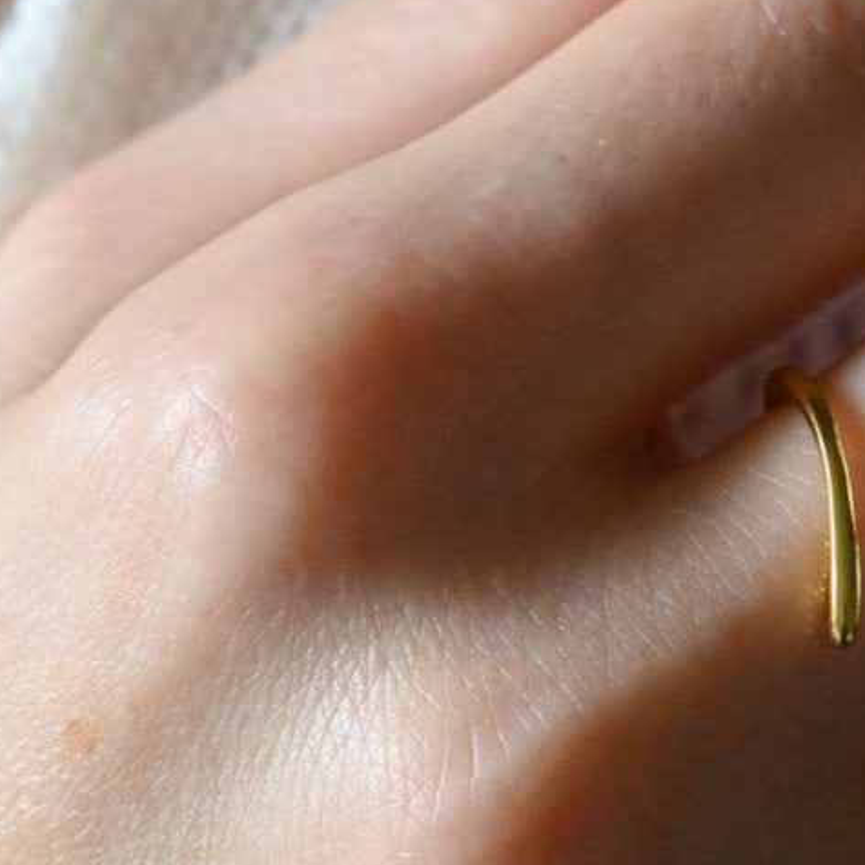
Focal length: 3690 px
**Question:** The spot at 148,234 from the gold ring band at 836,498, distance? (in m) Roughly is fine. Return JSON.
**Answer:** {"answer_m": 0.05}

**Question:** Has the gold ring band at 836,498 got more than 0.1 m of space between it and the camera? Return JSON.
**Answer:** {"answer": true}

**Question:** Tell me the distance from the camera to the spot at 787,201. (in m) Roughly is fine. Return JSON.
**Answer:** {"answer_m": 0.22}

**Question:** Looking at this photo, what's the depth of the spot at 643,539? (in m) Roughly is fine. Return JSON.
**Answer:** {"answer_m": 0.22}

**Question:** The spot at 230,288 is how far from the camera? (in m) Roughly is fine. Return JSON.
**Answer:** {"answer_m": 0.22}

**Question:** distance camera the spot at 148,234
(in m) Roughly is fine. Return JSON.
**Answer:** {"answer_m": 0.24}

